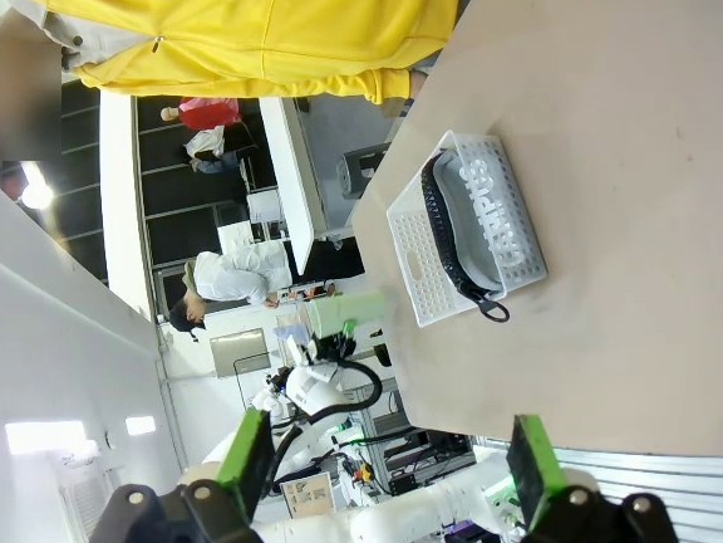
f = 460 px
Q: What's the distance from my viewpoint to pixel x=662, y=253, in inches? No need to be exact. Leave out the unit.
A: 14
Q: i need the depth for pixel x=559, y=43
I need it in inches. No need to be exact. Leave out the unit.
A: 16
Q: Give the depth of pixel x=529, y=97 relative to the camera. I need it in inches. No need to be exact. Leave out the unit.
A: 19
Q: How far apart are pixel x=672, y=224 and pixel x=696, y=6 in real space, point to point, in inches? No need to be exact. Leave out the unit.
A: 7
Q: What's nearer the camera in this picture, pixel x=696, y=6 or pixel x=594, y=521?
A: pixel x=594, y=521
